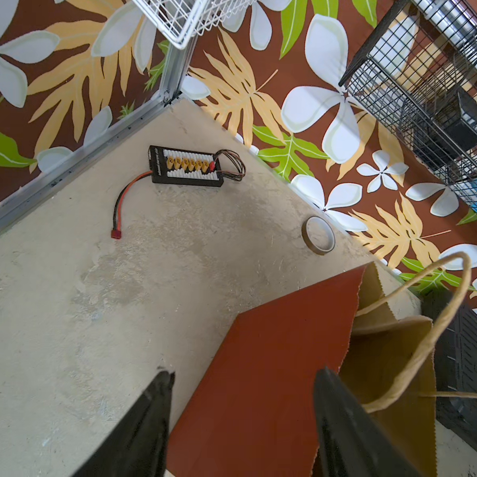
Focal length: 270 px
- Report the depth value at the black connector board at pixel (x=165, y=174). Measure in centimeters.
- 48.5 centimeters or so.
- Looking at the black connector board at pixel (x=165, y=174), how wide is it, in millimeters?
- Maybe 67 millimeters.
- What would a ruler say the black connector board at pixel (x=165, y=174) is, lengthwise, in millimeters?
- around 137 millimeters
